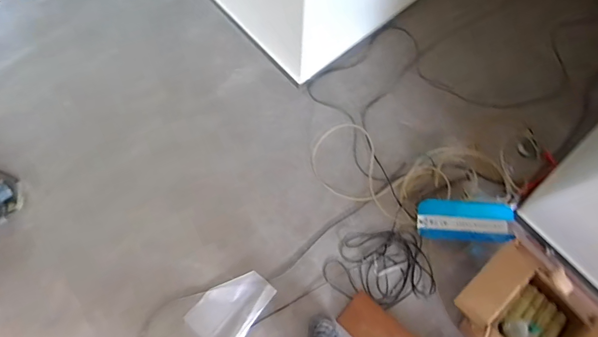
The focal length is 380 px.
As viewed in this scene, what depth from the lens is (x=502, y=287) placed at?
1.300 m

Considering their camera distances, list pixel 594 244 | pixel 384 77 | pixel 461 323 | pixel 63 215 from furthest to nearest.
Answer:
pixel 384 77 > pixel 63 215 > pixel 461 323 > pixel 594 244

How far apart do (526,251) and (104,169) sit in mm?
1742

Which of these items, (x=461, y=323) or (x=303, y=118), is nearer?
(x=461, y=323)

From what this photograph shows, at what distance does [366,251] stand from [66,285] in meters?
1.154

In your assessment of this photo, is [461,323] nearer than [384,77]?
Yes

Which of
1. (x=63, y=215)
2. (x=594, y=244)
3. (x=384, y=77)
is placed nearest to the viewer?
(x=594, y=244)

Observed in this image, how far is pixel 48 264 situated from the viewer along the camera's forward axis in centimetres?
147.9

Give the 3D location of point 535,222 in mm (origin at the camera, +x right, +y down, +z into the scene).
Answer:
(889, 204, 1432)

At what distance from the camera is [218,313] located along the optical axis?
1.450 m

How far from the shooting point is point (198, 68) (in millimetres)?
1803

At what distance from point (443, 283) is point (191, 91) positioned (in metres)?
1.352

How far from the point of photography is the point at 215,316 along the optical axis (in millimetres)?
1446

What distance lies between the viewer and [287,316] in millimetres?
1433

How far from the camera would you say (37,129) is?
5.549ft

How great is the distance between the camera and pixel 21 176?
5.195 ft

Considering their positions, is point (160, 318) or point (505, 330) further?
point (160, 318)

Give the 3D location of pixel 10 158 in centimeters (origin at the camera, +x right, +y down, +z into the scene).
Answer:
(-118.8, -4.1, 160.3)

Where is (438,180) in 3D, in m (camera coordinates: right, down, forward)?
(0.580, 0.051, 1.590)

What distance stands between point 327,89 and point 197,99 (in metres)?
0.599

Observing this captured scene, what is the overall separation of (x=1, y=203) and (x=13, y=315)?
43.1 cm

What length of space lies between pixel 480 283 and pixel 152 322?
1.181 meters

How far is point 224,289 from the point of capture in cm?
147.8
